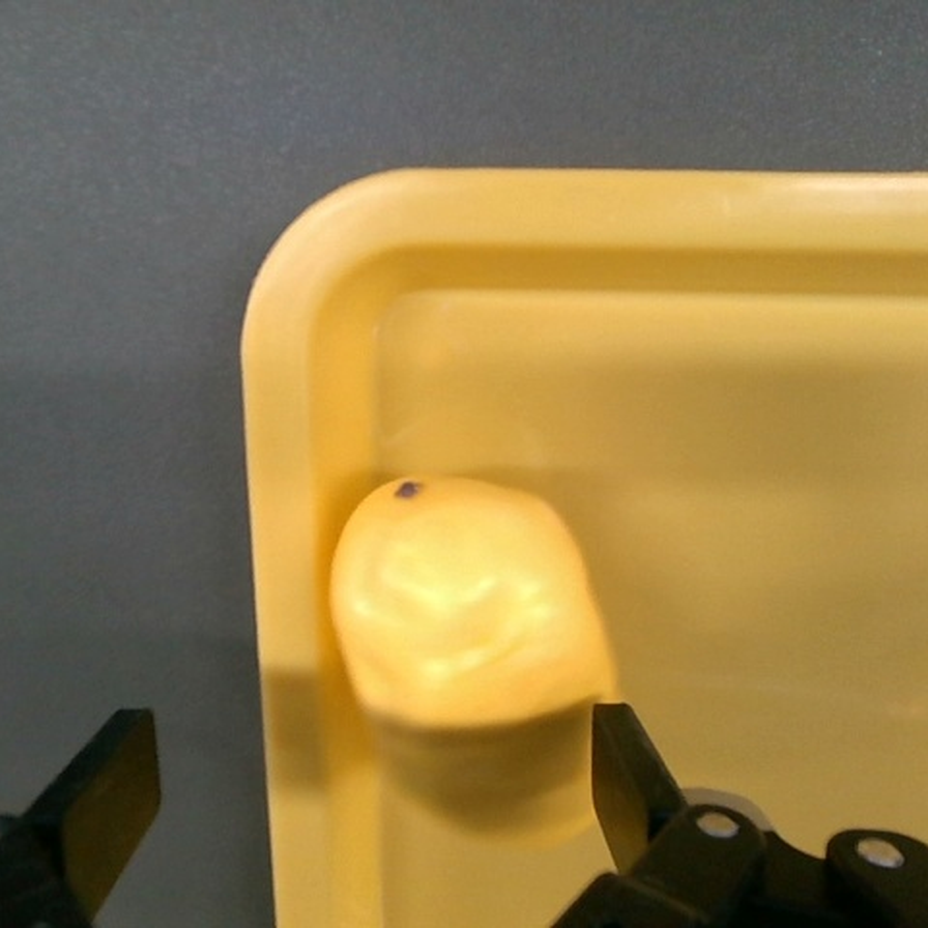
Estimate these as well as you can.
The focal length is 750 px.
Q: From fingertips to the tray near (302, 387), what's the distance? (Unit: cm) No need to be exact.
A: 8 cm.
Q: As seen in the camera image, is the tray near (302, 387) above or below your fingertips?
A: Above.
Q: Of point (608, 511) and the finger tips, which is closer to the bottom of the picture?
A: The finger tips.
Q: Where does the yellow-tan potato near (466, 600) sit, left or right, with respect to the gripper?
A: Right.
